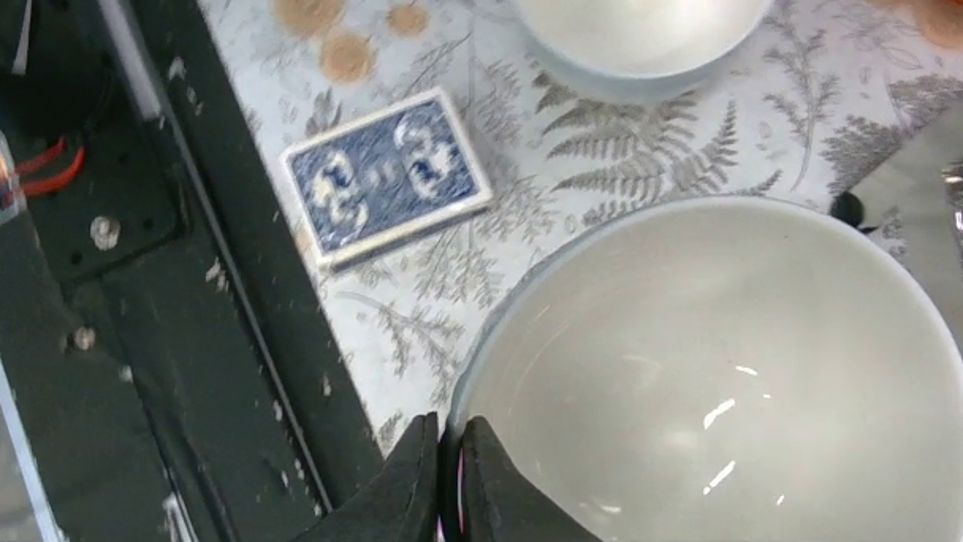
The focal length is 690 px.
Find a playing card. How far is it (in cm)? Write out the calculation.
Pixel: (385, 175)
Edges: (305, 211), (468, 144)
Apparent span = √((468 − 305)² + (211 − 144)²) = 176 px
Real span ≈ 8.4 cm
Depth = focal length × real span ÷ apparent span = 690 × 8.4 ÷ 176 = 32.9 cm
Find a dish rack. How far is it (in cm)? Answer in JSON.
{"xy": [944, 164], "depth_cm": 25.7}
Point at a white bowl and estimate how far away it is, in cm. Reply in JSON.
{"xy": [716, 384], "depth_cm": 17.7}
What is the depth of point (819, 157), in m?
0.335
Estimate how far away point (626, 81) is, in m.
0.284
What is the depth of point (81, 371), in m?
0.336
